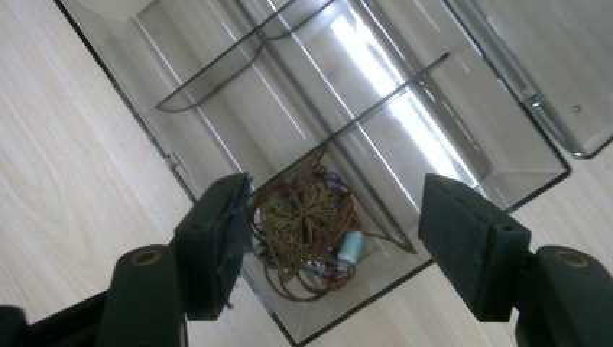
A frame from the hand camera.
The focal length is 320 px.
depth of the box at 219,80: 16.6cm
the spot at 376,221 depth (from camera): 16.4cm
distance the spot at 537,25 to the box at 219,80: 16.2cm
